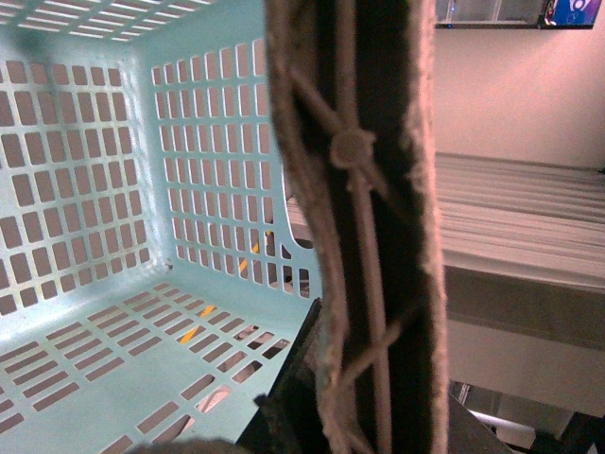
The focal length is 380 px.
Q: distance between point (292, 247) and point (178, 41)?
Options: 3.9 inches | 6.8 inches | 11.9 inches
6.8 inches
Q: distance between point (125, 374) and point (191, 54)?
Options: 9.0 inches | 5.7 inches
9.0 inches
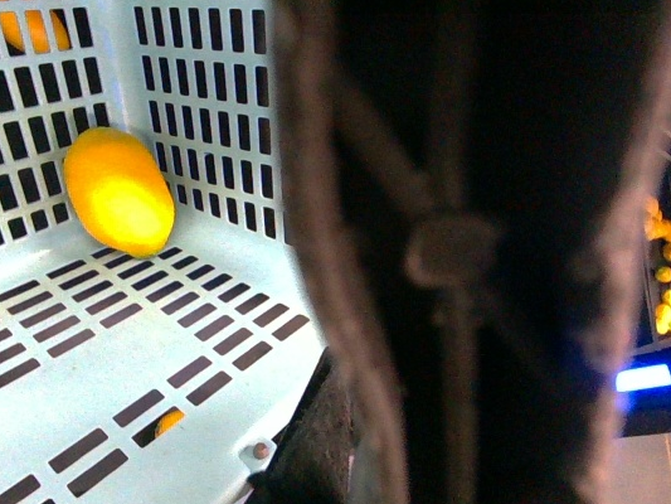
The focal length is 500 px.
Q: distance between point (125, 1) and point (122, 250)?
Options: 5.8 inches | 3.7 inches | 2.4 inches | 1.5 inches
5.8 inches
Q: distance between point (261, 439) and point (232, 69)?
Options: 7.4 inches | 3.6 inches | 15.5 inches | 32.2 inches
7.4 inches
